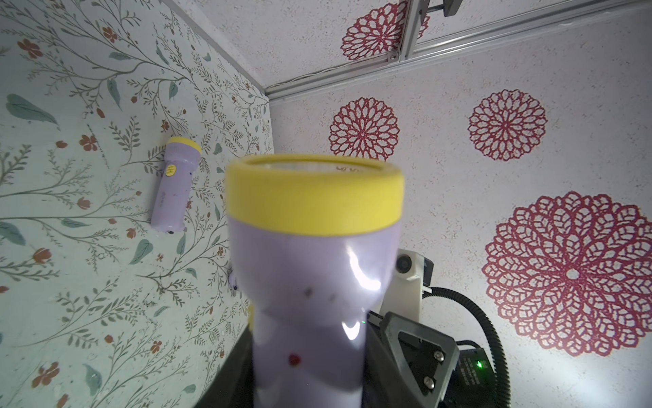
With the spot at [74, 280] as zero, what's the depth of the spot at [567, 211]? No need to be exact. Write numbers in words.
Thirty-four centimetres
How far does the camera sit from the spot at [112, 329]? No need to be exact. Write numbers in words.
Twenty-four centimetres
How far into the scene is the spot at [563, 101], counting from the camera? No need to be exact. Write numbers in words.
Fifty-four centimetres
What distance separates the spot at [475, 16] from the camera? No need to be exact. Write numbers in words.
Fifty-two centimetres
